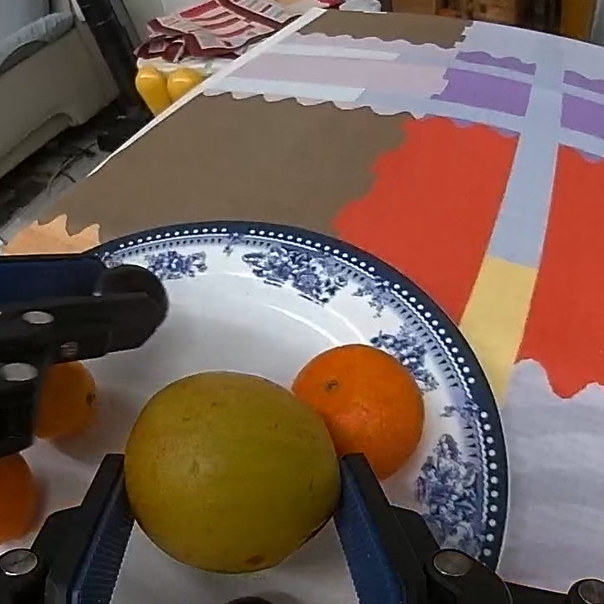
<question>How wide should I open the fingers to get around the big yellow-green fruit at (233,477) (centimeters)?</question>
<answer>4.5 centimeters</answer>
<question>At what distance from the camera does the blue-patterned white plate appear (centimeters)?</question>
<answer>19.9 centimeters</answer>
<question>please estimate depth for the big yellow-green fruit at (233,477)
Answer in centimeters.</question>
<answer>9.4 centimeters</answer>
